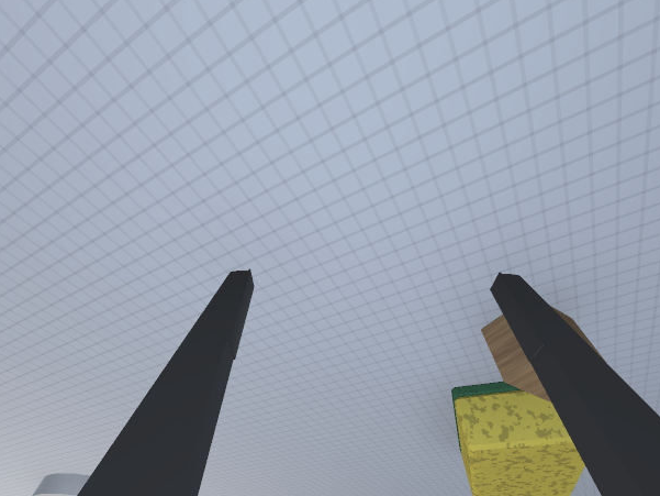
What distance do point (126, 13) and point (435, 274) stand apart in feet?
0.449

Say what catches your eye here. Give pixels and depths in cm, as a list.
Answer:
- sponge (513, 443): 15.8 cm

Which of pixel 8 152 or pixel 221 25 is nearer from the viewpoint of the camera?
pixel 221 25

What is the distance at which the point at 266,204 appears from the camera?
116 mm

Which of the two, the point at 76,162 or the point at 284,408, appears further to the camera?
the point at 284,408

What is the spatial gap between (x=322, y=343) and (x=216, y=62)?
13.6 centimetres

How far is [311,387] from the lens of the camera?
7.70 inches

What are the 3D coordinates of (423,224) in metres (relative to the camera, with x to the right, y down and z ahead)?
(0.037, -0.009, 0.119)

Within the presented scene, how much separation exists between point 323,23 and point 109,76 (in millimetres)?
66

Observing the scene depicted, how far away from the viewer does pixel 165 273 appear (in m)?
0.139

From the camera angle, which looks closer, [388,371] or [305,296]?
[305,296]

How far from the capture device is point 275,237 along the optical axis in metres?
0.125

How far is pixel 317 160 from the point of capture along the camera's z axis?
10.5cm

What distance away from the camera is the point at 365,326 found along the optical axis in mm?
157

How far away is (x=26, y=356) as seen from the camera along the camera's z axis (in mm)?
185

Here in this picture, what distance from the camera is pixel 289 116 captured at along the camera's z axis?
96 millimetres

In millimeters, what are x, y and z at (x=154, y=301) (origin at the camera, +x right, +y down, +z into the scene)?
(-88, 27, 151)

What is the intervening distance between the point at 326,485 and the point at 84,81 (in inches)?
14.86
